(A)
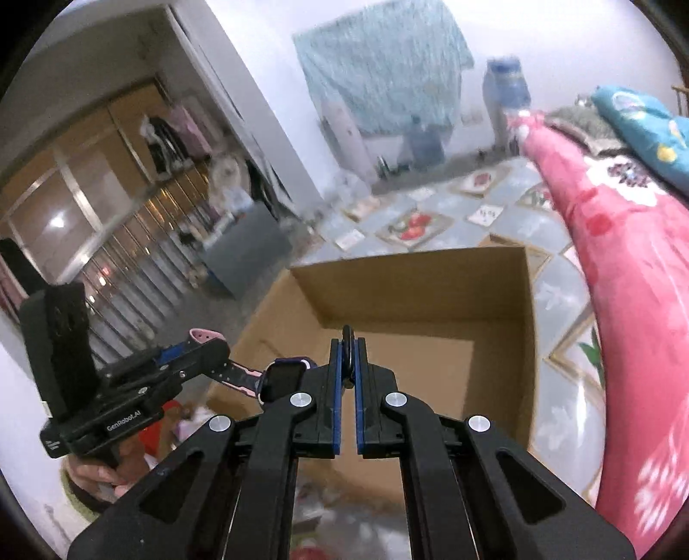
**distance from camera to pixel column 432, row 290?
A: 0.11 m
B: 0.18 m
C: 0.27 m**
C

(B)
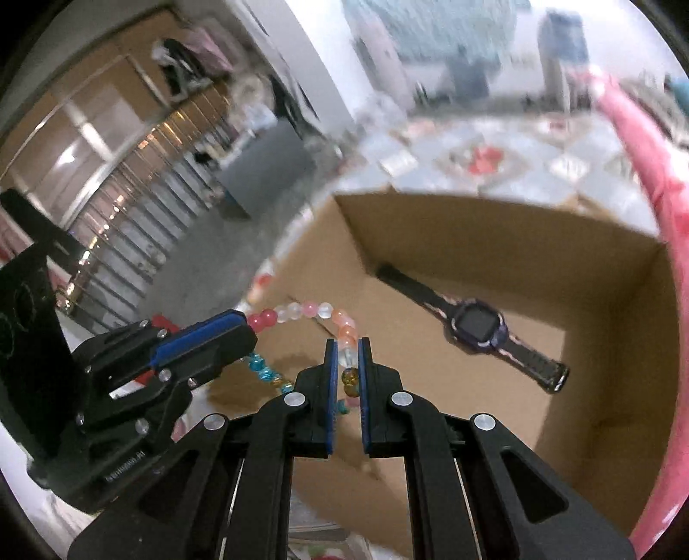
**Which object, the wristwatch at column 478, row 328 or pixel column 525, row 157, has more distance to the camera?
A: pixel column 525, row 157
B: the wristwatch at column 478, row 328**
A

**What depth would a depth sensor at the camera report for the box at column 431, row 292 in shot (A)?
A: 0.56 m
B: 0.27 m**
B

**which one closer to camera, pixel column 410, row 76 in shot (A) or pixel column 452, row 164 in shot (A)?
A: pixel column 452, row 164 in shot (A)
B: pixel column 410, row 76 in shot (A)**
B

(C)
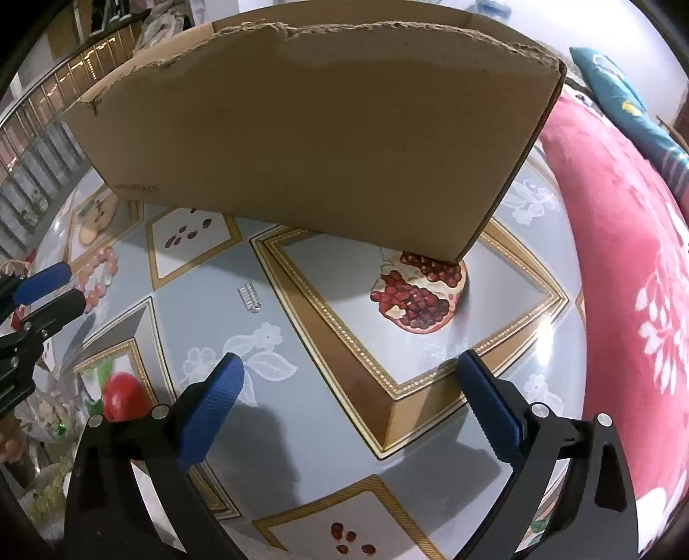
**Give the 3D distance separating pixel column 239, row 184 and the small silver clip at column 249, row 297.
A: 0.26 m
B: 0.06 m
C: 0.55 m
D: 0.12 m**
B

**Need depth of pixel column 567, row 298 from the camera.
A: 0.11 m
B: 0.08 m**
A

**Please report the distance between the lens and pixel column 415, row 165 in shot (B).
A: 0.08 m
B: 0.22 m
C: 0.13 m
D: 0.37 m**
D

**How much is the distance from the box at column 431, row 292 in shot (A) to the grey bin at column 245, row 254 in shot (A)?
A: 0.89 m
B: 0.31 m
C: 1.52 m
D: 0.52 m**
C

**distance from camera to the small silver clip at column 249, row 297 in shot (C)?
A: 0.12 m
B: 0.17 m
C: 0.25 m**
A

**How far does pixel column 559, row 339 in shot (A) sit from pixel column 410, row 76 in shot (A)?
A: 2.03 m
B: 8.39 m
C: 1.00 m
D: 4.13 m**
A

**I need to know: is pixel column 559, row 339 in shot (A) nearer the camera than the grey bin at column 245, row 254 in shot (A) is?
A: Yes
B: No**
A

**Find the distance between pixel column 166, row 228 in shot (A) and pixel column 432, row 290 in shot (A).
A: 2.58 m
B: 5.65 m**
A

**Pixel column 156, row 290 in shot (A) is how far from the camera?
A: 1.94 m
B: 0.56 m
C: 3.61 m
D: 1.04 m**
A

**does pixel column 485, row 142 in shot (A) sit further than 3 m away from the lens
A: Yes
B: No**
B

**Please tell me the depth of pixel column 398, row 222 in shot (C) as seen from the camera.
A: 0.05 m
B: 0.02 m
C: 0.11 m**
C

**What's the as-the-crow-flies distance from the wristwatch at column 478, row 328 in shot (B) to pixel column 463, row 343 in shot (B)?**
0.02 m

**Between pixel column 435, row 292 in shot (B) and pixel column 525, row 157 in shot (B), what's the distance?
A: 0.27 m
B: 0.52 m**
A

